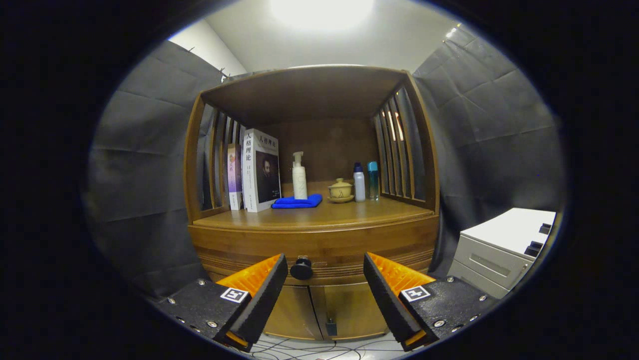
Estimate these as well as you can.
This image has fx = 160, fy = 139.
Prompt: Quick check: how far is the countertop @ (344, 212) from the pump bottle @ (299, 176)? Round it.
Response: Roughly 23 cm.

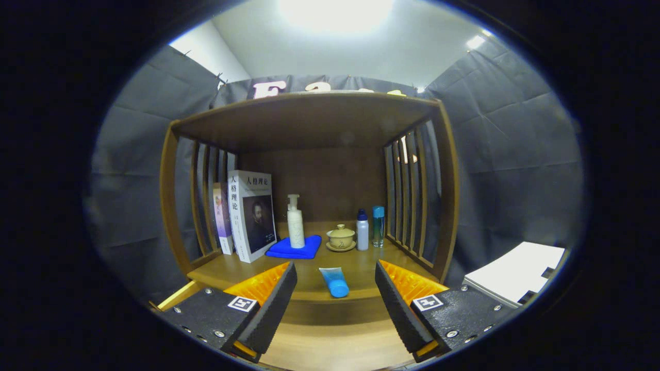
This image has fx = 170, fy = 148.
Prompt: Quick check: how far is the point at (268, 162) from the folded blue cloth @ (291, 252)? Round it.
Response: Roughly 36 cm.

